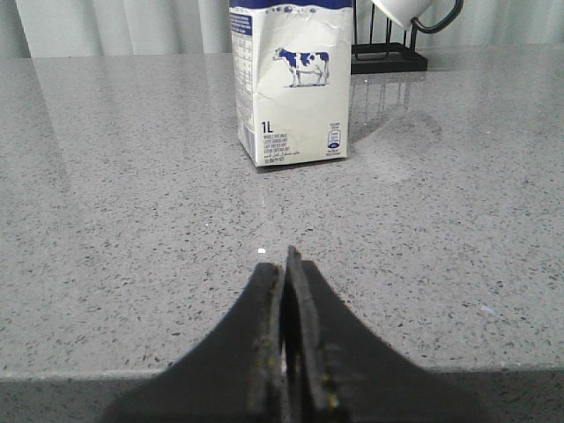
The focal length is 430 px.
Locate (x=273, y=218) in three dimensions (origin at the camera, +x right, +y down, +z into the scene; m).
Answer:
(-0.006, 0.017, 0.268)

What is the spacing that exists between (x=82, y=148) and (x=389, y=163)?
0.262 meters

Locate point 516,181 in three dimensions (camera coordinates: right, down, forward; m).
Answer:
(0.161, -0.007, 0.300)

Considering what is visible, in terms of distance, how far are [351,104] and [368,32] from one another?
32.8cm

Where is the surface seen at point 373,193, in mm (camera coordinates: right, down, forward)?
(61, 1, 292)

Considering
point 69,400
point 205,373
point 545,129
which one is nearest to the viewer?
point 205,373

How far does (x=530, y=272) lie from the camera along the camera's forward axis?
0.711 ft

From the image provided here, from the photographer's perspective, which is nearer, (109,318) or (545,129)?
(109,318)

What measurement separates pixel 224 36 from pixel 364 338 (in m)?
0.729

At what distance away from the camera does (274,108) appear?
0.303 m

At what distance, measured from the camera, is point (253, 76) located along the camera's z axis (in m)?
0.293

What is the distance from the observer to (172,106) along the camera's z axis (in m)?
0.481

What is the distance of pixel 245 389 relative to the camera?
0.062m

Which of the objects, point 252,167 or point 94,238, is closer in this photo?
point 94,238

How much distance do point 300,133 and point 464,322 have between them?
17.4 centimetres

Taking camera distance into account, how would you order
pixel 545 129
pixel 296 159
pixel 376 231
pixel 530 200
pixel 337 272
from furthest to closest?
pixel 545 129 → pixel 296 159 → pixel 530 200 → pixel 376 231 → pixel 337 272

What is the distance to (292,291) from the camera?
10.4 centimetres

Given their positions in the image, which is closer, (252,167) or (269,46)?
(269,46)

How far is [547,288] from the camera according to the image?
20.7 centimetres

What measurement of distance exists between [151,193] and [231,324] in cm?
23.6

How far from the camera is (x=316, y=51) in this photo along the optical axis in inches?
11.51

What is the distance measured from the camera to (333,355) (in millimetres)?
71

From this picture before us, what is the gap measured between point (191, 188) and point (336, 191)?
0.102 metres
